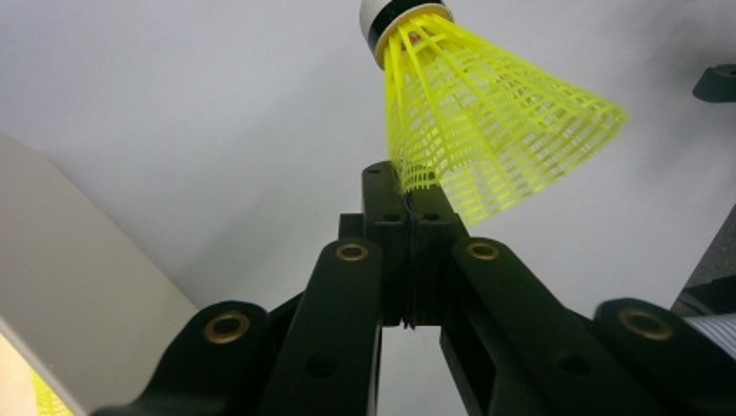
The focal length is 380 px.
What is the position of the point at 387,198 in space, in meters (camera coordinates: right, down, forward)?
(0.005, -0.003, 0.100)

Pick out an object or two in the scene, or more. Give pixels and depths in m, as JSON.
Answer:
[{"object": "shuttlecock", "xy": [485, 148], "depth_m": 0.095}]

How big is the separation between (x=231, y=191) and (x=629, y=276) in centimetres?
26.8

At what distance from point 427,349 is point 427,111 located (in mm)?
173

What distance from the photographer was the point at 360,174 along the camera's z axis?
24.7cm

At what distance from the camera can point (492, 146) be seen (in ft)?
0.31

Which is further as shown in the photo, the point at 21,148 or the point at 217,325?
the point at 21,148

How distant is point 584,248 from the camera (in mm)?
253

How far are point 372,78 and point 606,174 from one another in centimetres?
18.0

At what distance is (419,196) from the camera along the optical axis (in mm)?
99

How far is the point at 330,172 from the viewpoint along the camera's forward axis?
24.5cm

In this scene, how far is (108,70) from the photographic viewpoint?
24.4cm

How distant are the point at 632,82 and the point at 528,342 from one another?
0.31m

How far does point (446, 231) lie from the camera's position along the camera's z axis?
0.09 meters

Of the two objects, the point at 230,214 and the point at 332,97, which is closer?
the point at 230,214

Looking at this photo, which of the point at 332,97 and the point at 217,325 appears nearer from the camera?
the point at 217,325

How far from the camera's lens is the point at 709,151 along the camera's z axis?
0.917 feet

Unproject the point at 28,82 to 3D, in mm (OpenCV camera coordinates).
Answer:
(-215, -80, 237)
